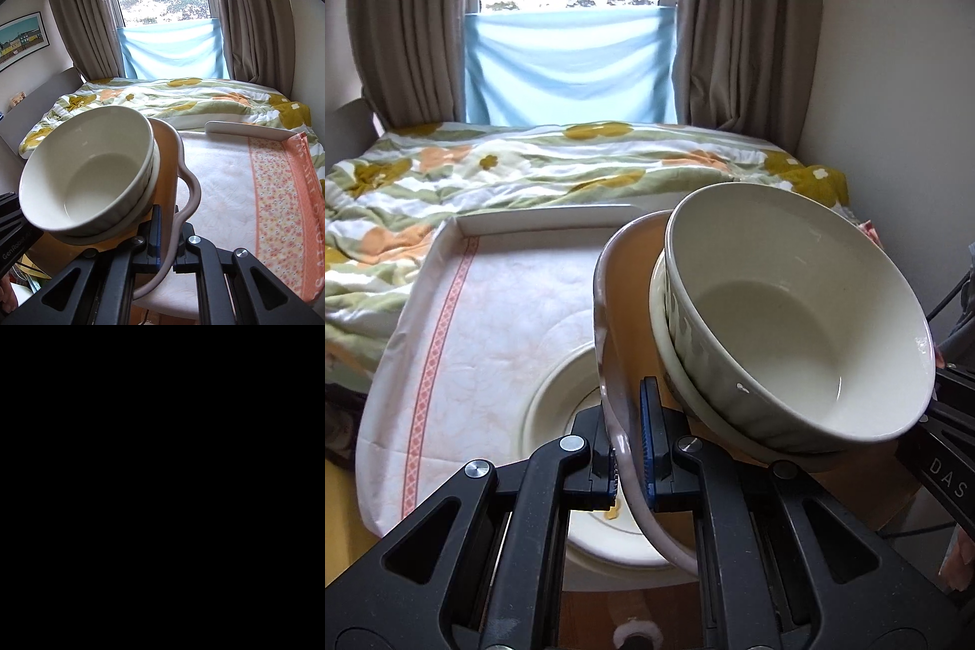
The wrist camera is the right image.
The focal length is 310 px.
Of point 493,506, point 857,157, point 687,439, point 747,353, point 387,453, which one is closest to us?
point 493,506

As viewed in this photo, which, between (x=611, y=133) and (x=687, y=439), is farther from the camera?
(x=611, y=133)

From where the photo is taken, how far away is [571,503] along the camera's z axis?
2.66 inches

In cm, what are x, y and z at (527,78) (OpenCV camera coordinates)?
(-56.0, -114.4, 100.8)

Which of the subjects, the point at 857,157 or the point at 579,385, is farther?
the point at 857,157

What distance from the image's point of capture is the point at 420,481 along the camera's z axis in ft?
0.61

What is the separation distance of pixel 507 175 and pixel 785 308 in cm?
93.8

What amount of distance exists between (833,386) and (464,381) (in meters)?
0.29

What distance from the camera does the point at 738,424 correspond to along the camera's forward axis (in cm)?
8.4

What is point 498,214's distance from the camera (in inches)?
13.82

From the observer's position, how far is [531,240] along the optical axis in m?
0.37

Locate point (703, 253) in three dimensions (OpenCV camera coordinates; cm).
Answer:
(2.2, -2.9, 12.4)

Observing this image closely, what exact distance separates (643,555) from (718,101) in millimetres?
1520

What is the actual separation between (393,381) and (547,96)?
1.46 metres

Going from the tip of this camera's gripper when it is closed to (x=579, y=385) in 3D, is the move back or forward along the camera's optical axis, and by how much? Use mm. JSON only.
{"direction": "forward", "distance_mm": 99}

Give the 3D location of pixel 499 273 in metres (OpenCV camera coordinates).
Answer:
(-0.178, -0.059, 0.333)

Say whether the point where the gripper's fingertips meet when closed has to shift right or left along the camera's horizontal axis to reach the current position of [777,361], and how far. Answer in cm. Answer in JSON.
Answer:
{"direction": "right", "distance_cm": 6.5}

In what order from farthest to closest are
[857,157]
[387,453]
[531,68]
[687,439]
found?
[531,68], [857,157], [387,453], [687,439]

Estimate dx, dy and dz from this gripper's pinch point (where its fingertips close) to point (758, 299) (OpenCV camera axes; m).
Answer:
(0.060, -0.038, 0.010)

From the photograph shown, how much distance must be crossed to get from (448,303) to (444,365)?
85mm

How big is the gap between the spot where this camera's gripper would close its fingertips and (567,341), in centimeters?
17.6

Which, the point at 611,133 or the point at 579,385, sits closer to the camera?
the point at 579,385

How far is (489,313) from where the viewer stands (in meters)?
0.30

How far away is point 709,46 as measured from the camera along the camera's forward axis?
89.7 centimetres

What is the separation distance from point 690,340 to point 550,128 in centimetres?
129.6

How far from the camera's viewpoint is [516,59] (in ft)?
3.01

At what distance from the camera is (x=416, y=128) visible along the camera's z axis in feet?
2.91
